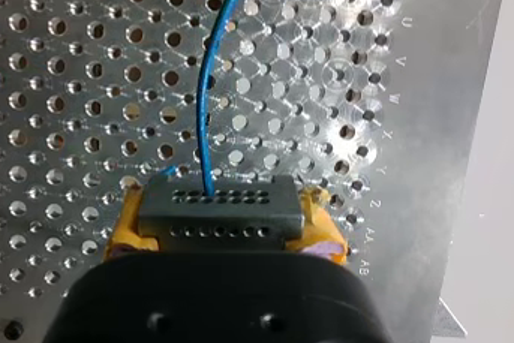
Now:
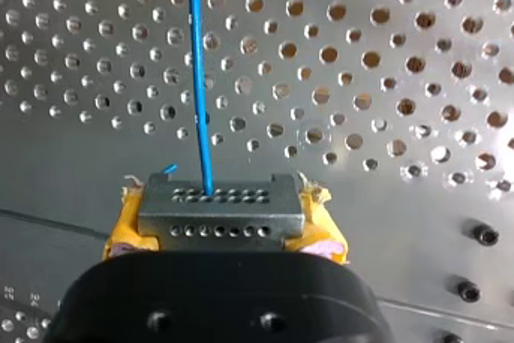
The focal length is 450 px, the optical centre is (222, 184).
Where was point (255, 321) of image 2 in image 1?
on the gripper
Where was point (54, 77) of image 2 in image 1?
out of view
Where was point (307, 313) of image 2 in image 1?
on the gripper
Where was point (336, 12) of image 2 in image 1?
out of view
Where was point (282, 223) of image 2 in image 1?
moved
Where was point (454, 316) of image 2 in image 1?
out of view
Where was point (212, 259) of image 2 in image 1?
on the gripper
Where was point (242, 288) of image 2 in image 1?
on the gripper
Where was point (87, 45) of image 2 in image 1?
out of view
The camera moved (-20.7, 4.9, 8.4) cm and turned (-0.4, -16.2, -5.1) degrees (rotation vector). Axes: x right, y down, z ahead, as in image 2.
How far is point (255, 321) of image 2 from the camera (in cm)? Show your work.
In image 1: it moves with the camera, so can't triangulate
Depth ≈ 7.4 cm
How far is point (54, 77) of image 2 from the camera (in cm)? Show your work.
In image 1: out of view, so can't triangulate
Depth ≈ 26.6 cm
